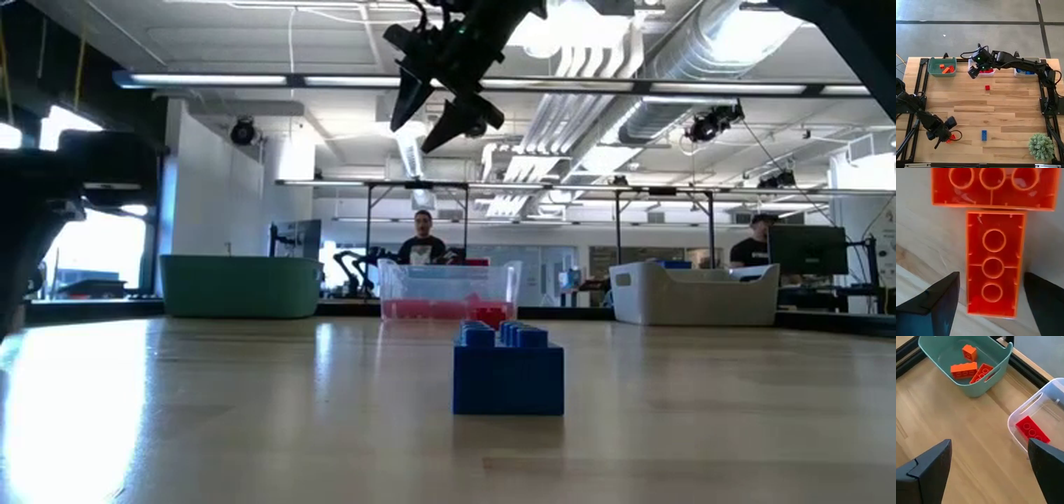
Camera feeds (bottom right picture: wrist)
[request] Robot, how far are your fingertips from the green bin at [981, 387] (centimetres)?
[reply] 24.0 centimetres
